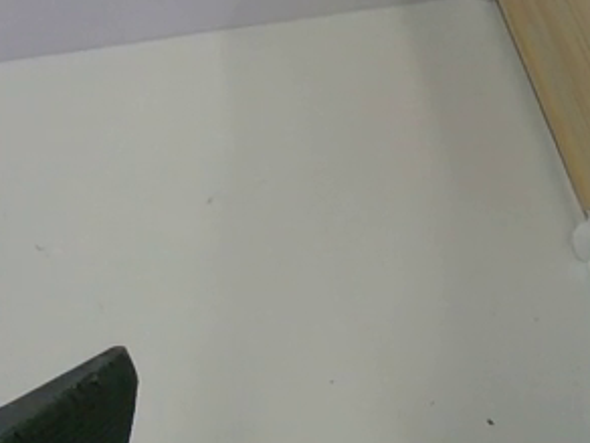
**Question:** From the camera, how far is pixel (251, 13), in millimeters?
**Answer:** Pixel (251, 13) sits 730 mm from the camera.

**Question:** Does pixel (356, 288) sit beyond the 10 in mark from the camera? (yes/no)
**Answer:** Yes.

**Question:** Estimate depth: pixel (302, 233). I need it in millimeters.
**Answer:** The range from the camera to pixel (302, 233) is 588 mm.

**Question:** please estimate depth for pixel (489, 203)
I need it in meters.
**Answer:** Pixel (489, 203) sits 0.584 m from the camera.

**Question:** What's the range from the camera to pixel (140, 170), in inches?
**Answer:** Pixel (140, 170) lies at roughly 25.4 in from the camera.

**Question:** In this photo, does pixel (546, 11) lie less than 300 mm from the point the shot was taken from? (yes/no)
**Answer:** No.

